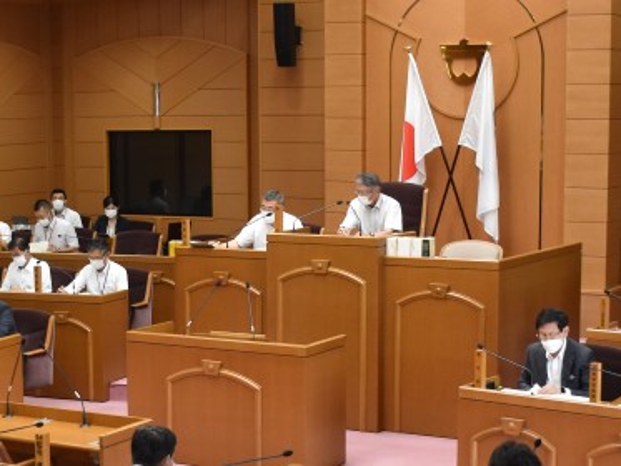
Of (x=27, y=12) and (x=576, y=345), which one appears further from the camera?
(x=27, y=12)

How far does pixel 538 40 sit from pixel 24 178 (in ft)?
22.2

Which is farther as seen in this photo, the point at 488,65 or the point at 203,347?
the point at 488,65

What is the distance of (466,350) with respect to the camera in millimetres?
8654

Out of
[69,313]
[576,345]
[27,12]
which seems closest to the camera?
[576,345]

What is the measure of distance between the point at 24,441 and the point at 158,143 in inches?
353

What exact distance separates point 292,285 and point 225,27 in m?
6.59

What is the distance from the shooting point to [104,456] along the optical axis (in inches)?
255

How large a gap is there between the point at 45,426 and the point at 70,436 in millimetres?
270

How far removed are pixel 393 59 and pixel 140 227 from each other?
13.7 feet

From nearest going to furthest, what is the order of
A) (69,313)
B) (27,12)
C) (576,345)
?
(576,345) < (69,313) < (27,12)

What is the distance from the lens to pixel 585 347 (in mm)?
7873

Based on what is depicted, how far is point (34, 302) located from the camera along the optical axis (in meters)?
10.2

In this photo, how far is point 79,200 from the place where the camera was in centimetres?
1614

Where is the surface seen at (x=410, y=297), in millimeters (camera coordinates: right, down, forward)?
(602, 387, 8788)

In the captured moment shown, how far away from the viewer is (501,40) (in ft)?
36.6

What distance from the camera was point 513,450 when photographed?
419 cm

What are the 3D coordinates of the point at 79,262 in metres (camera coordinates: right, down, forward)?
(-1.89, 0.24, 11.82)

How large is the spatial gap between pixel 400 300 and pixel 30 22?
8.29m

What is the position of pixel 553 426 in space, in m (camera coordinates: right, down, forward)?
(1.17, 0.94, 7.06)

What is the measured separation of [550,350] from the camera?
307 inches

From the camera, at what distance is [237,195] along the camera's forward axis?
1525cm
